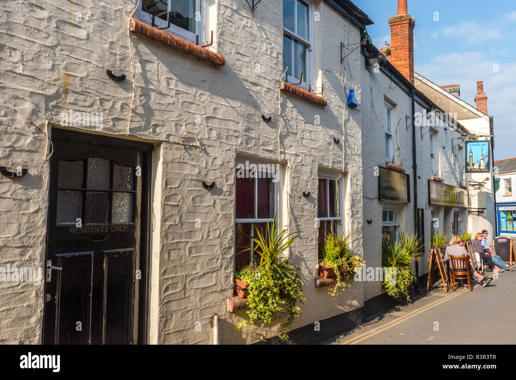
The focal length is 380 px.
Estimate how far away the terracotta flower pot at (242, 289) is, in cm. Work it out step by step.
Opposite edges: (241, 280), (241, 297)
Actual size ≈ 21.9 cm
Apparent size = 297 - 280 = 17 px
Distance from the camera = focal length · actual size / apparent size = 380 · 21.9 / 17 = 489.5 cm
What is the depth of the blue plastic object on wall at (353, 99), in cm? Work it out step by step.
Opposite edges: (353, 89), (350, 106)
Actual size ≈ 34.8 cm
Apparent size = √((353 - 350)² + (106 - 89)²) = 17 px
Distance from the camera = focal length · actual size / apparent size = 380 · 34.8 / 17 = 777.9 cm
